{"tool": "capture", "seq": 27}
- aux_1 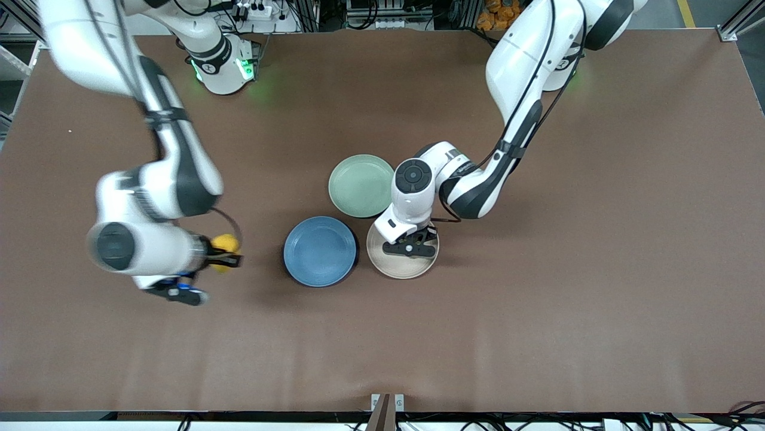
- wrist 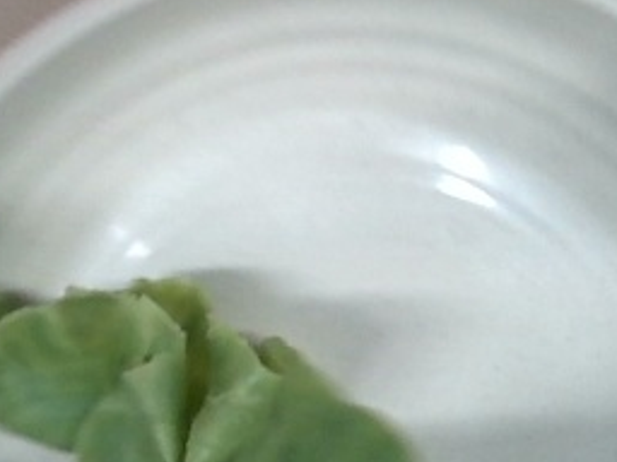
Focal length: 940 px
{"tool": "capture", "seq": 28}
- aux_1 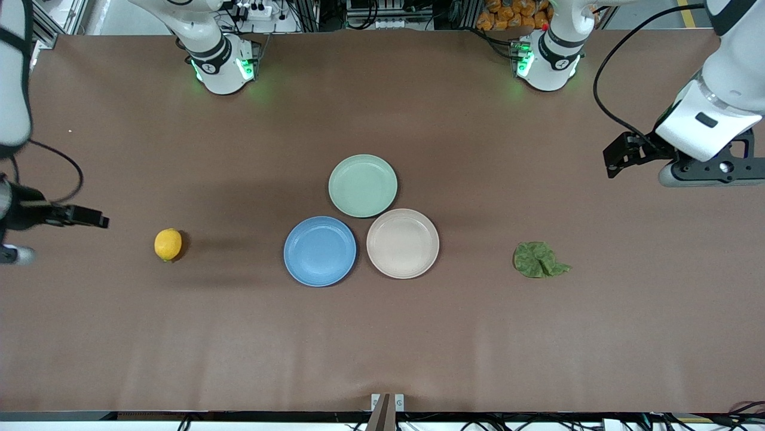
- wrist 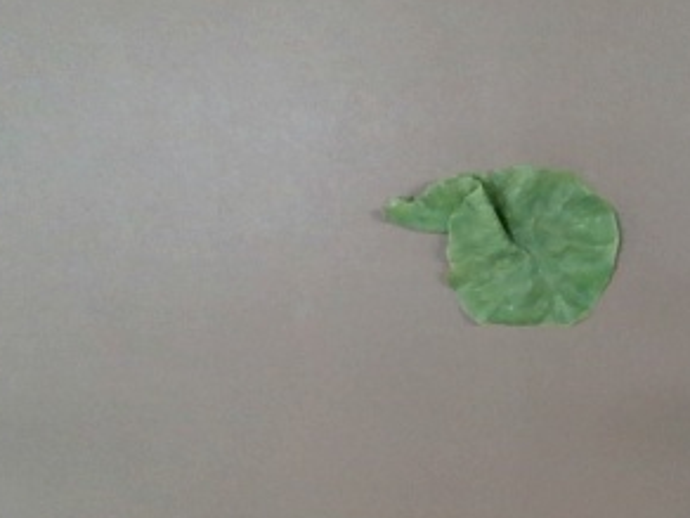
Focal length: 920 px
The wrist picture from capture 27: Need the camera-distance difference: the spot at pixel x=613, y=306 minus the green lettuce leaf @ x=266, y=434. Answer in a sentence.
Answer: The difference in camera distance, the spot at pixel x=613, y=306 minus the green lettuce leaf @ x=266, y=434, is 2.5 cm.
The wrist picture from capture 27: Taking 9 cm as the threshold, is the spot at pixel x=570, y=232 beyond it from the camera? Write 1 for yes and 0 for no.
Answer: 1
